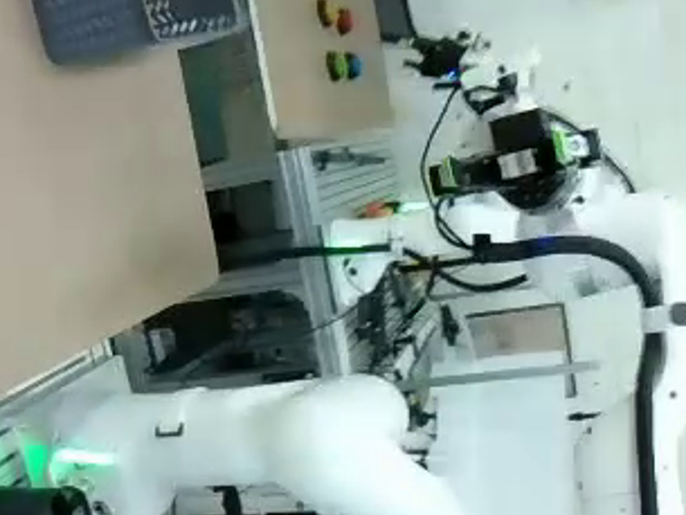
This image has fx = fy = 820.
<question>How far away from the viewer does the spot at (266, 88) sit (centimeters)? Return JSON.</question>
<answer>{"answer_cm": 187.2}</answer>
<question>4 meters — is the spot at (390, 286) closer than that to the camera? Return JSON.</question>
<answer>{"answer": true}</answer>
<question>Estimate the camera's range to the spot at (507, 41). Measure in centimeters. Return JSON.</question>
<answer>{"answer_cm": 349.7}</answer>
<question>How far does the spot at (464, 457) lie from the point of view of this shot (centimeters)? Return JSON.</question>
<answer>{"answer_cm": 202.8}</answer>
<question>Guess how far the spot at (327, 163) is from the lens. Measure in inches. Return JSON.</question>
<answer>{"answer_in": 90.7}</answer>
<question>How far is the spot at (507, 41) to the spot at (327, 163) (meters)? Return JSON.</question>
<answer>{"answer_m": 1.580}</answer>
